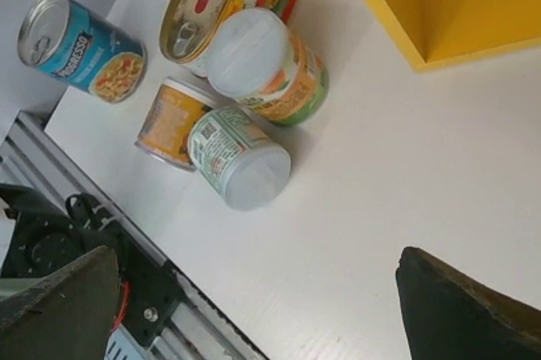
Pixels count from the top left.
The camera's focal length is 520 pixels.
### Once the picture is rotated 180 degrees, which would have the smaller top-origin y pixel value, the small can at pixel (69,44) or the metal can at pixel (180,106)?
1. the small can 2. the metal can
2

### Exchanging the metal can at pixel (180,106) with the small can at pixel (69,44), does the small can at pixel (69,44) travel toward the image's right or left side?
1. left 2. right
2

### Suppose a pointer is wrongly resting on the small can at pixel (69,44) instead of the metal can at pixel (180,106). To fix it, should it slide left or right in the picture?
1. left 2. right
2

### If objects were handed over in order from the top of the image to the bottom, which of the small can at pixel (69,44) or the metal can at pixel (180,106) would be handed over first?
1. the metal can 2. the small can
2

